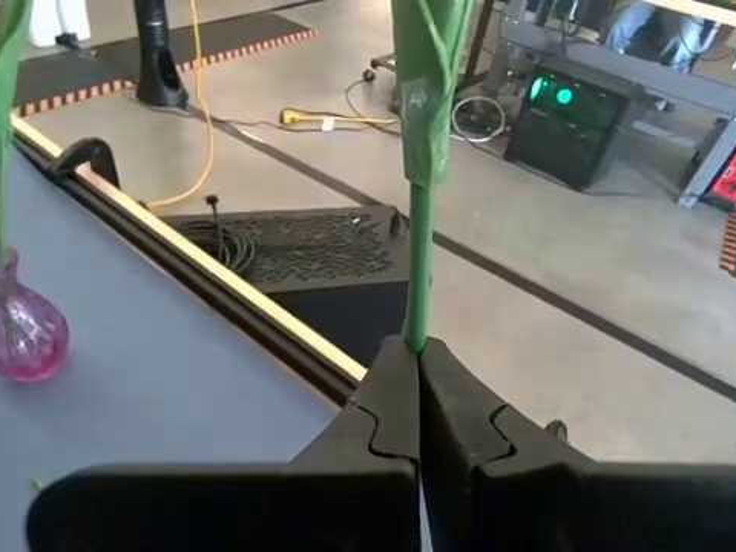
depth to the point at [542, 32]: 244.8 cm.
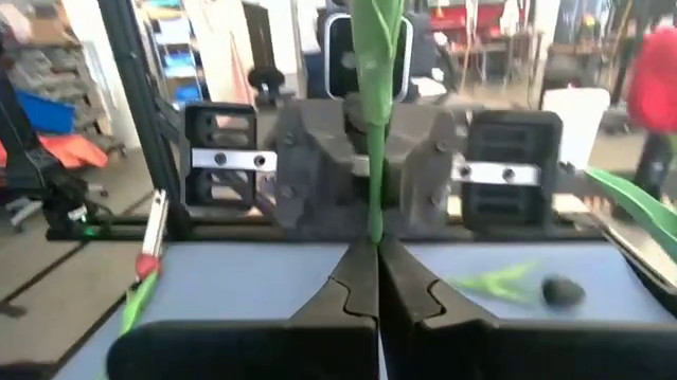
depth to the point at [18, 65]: 320.0 cm.
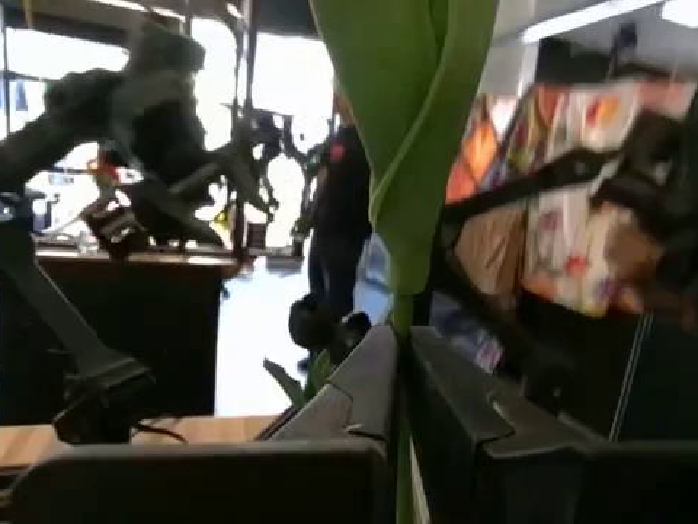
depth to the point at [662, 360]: 205.6 cm.
